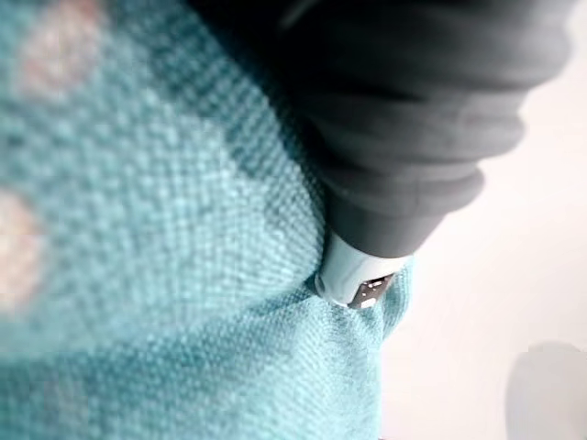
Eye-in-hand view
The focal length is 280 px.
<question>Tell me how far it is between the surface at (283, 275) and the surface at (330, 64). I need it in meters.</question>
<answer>0.055 m or so.</answer>
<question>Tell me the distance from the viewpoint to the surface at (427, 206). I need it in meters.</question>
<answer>About 0.069 m.</answer>
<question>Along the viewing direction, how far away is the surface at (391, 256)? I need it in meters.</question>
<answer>Somewhere near 0.078 m.</answer>
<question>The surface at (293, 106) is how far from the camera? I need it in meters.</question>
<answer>Roughly 0.070 m from the viewpoint.</answer>
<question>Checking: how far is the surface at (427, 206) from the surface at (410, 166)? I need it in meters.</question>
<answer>Somewhere around 0.012 m.</answer>
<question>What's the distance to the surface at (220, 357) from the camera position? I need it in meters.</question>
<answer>0.078 m or so.</answer>
